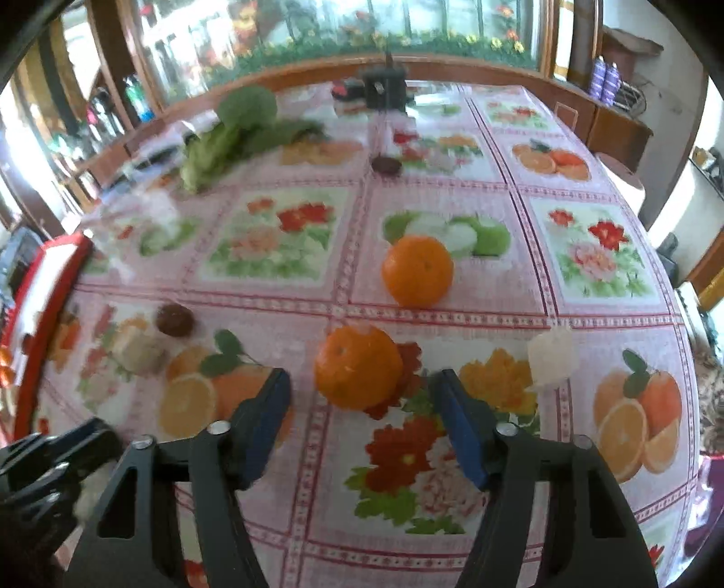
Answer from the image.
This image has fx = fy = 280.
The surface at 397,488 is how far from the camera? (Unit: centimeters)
roughly 9.9cm
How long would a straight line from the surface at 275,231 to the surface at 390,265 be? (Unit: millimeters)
roughly 100mm
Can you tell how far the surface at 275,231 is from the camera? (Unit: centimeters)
roughly 18.9cm
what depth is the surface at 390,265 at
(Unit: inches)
roughly 5.2in
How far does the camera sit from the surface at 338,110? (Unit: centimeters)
roughly 32.5cm
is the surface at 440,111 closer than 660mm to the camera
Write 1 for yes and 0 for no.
1
